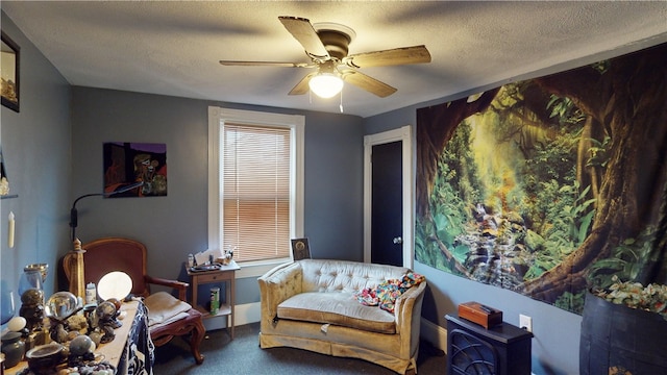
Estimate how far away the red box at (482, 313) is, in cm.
243.8
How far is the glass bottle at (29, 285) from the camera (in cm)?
176.2
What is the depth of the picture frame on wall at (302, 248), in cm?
381.2
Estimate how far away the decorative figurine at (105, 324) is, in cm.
183.3
